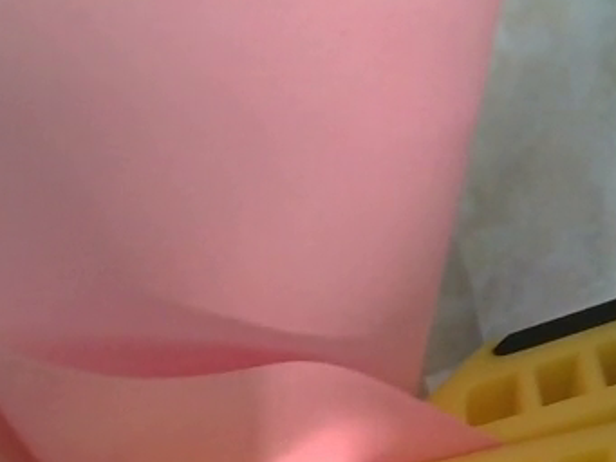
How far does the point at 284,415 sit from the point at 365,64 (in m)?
0.058

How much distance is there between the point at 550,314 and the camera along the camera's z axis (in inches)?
6.69

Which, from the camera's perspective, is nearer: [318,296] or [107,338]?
[107,338]

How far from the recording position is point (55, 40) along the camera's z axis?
83 mm

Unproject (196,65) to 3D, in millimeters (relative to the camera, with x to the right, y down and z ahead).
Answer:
(-14, -21, 96)

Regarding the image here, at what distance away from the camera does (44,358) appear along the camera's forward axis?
8.7 cm

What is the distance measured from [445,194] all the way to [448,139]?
0.010 m

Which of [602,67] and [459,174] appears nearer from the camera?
[459,174]

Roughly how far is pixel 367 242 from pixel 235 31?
4.2 cm

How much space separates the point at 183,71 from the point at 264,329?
4.0cm

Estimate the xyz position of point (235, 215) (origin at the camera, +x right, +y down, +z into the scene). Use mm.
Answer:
(-10, -2, 103)

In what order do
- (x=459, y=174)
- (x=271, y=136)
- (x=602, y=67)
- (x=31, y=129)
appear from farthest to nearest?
(x=602, y=67) → (x=459, y=174) → (x=271, y=136) → (x=31, y=129)

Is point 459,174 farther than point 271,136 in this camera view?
Yes

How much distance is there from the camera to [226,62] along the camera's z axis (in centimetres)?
9.9

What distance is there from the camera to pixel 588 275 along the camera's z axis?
18.1cm

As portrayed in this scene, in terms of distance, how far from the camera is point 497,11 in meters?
0.139

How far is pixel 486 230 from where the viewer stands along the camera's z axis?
0.146 meters

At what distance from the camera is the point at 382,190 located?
0.123 metres

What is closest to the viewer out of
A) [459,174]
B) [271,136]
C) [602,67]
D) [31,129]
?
[31,129]

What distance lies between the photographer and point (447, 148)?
0.439 feet

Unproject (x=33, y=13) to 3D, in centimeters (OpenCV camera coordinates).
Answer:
(-3.0, -2.4, 8.1)
